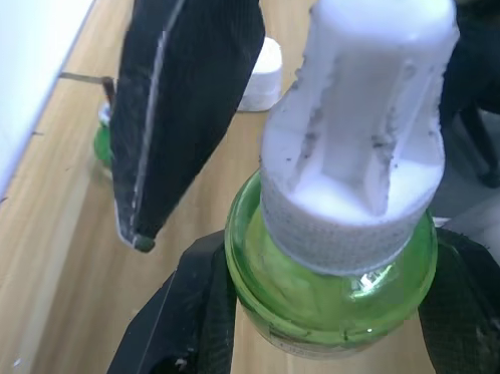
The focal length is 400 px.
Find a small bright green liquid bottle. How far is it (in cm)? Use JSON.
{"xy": [314, 315], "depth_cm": 6.9}
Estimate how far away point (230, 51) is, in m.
0.07
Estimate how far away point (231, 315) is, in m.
0.08
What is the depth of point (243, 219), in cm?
7.4
